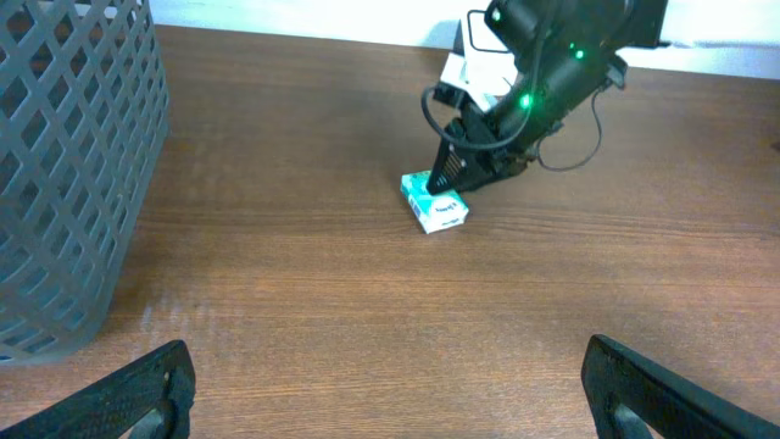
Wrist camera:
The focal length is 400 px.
For alignment with the green tissue pack, is a rightward move of the end effector required?
yes
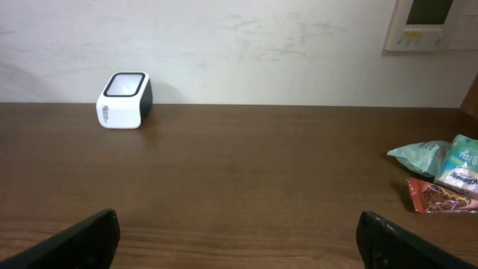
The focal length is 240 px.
For alignment with the pale green pouch at 420,156, is a rightward move of the end effector required?
yes
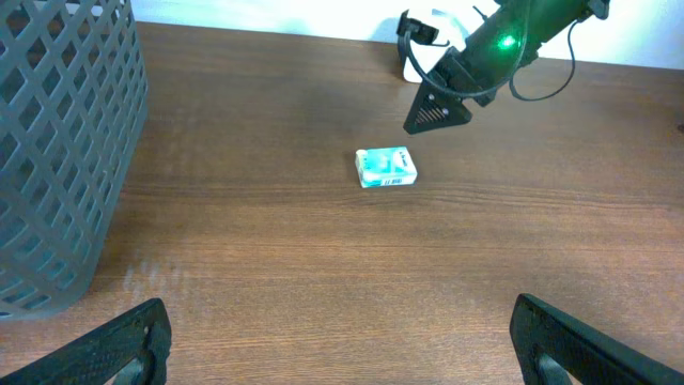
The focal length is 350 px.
For alignment with the basket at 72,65, is a rightward move of the end effector required?
no
